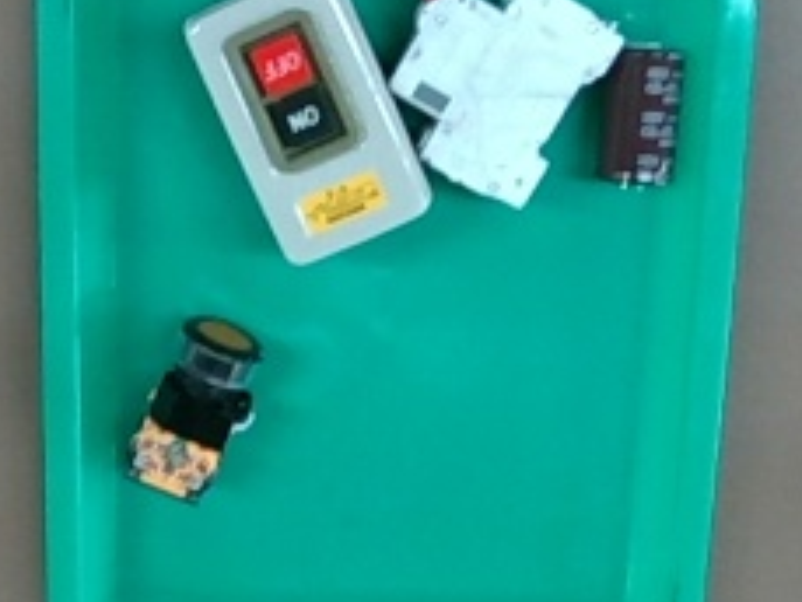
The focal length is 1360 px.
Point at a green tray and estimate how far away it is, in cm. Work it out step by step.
Location: (565, 547)
Edge pixels: (41, 310), (731, 323)
Span in pixels = √((731 - 41)² + (323 - 310)²) = 690 px
True span ≈ 26.4 cm
Distance from the camera = focal length · true span / span in pixels = 1360 · 26.4 / 690 = 52.0 cm
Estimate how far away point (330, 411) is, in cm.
55.5
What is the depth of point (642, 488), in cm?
55.8
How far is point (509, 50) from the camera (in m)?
0.491
